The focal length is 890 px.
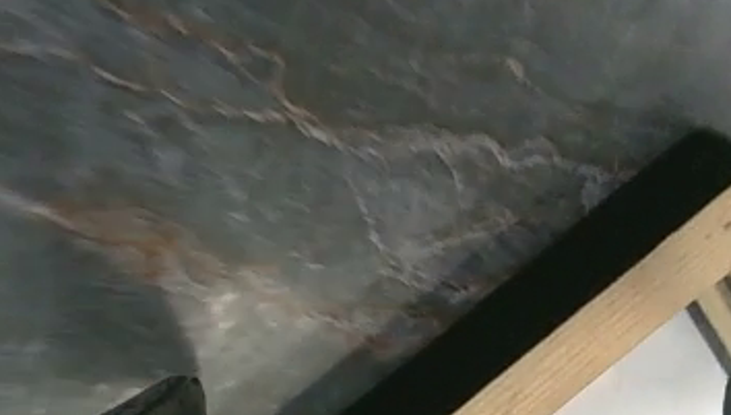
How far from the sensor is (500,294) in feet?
0.544

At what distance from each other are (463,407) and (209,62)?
0.070m

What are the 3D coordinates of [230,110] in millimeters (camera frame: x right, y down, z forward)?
(-20, -15, 141)

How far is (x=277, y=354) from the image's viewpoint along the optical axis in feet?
0.524

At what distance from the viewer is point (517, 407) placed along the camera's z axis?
0.157 meters

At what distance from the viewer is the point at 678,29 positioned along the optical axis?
6.11 inches

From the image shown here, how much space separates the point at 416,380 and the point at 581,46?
0.067 metres

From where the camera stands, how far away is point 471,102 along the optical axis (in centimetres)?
15.1

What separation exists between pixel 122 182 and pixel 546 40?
72 millimetres

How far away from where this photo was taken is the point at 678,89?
0.525 ft

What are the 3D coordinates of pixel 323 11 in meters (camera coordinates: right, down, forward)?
(-0.006, -0.029, 0.139)

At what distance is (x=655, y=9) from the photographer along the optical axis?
152mm

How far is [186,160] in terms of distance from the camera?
0.142 metres

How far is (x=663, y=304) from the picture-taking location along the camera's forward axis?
157mm

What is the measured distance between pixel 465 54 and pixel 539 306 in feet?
0.154

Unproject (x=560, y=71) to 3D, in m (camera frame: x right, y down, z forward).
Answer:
(0.034, -0.023, 0.153)

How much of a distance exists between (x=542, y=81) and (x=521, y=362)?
4.9 centimetres
